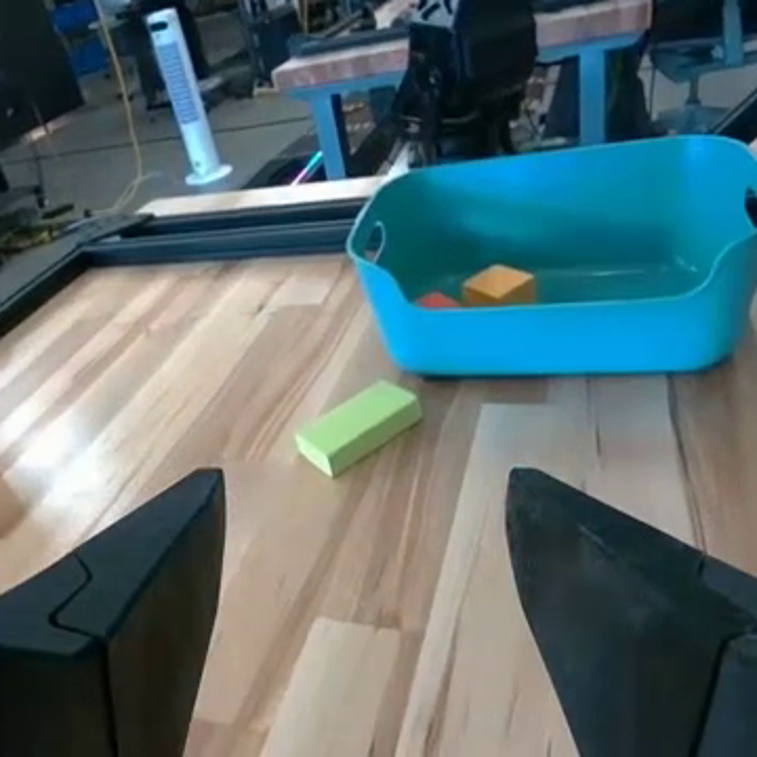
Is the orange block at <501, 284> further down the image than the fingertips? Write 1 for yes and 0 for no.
0.
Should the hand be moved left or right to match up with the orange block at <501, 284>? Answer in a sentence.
In this image, the orange block at <501, 284> sits on the gripper's right.
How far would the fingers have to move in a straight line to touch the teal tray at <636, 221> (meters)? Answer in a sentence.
The straight-line distance between the gripper tips and the teal tray at <636, 221> is 0.383 meters.
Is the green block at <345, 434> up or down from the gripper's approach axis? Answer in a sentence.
In the tool frame, the vertical direction toward the green block at <345, 434> is down.
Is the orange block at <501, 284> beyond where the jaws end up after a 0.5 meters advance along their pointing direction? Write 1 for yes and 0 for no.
0
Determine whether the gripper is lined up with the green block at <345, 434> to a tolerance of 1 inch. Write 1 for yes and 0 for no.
0
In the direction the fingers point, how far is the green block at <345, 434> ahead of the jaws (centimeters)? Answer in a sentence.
The along-axis distance from the fingertips to the green block at <345, 434> works out to 21.4 centimeters.
